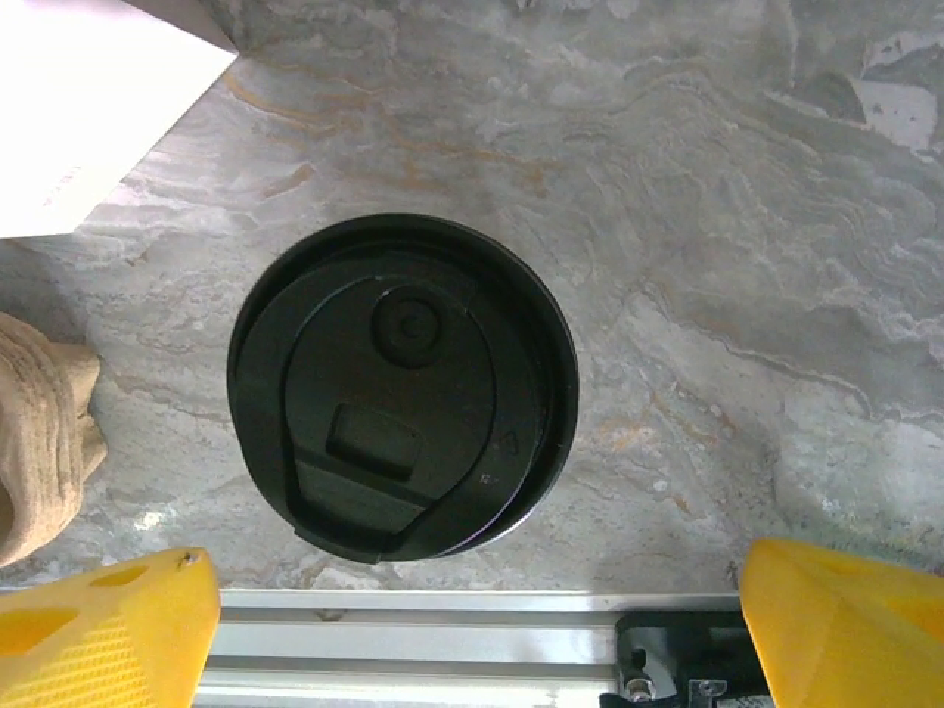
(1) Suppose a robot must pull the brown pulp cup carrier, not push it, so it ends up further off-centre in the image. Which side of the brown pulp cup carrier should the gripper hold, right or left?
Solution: left
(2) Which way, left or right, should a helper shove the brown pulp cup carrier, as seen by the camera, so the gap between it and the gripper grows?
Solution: left
